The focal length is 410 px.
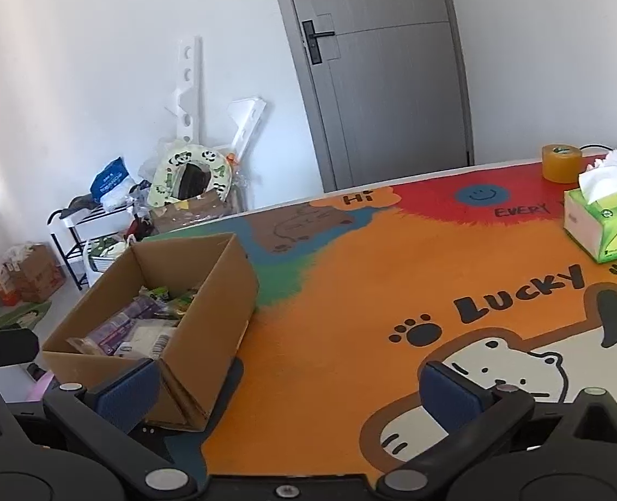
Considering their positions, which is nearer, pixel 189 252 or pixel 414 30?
pixel 189 252

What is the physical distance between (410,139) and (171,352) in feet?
6.603

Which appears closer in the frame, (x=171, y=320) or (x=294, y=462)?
(x=294, y=462)

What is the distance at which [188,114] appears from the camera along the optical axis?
189.2cm

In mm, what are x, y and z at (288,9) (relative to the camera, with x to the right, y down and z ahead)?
(-83, -1179, 1747)

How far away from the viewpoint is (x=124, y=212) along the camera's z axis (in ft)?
6.701

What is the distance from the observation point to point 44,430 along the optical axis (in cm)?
7.2

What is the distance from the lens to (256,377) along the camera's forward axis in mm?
386

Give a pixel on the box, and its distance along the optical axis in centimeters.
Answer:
[189, 320], 32.9 centimeters

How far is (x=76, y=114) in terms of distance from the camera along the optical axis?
1938mm

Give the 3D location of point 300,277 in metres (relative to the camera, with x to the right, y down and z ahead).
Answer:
(-0.011, 0.035, 0.529)

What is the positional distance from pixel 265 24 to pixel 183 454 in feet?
6.412

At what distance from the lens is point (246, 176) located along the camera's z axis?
2.149 metres

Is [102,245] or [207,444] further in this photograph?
[102,245]

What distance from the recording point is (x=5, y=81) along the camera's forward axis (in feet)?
5.869

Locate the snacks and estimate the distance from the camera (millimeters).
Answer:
[145,320], 393 millimeters

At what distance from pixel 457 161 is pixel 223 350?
81.40 inches

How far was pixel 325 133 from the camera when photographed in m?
2.056

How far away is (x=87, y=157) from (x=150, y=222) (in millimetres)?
547
